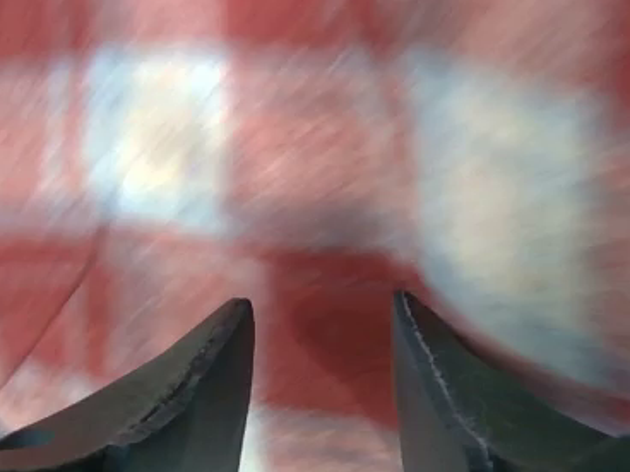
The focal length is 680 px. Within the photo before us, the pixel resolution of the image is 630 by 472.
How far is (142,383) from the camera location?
0.306 ft

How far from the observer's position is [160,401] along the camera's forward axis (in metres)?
0.09

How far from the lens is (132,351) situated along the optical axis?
0.17m

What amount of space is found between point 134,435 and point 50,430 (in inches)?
0.42

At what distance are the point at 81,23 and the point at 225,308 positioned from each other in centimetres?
7.4

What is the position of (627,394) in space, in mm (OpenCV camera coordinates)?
(52, 27, 109)

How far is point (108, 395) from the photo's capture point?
90 millimetres

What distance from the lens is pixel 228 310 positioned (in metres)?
0.13

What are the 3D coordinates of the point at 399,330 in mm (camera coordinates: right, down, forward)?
(15, 17, 121)

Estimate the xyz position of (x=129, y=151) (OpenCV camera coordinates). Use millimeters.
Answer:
(-43, -20, 154)

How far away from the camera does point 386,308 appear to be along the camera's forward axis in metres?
0.14

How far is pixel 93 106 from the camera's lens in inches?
6.11

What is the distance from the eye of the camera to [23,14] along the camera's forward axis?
0.520 ft

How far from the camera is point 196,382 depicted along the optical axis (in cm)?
9.3
